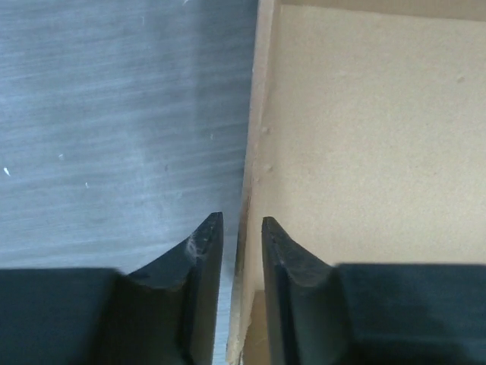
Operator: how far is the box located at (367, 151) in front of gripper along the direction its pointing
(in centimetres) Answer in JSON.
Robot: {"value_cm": 4.5}
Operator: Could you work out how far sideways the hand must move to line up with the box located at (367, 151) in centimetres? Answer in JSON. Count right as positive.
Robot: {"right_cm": 7.6}
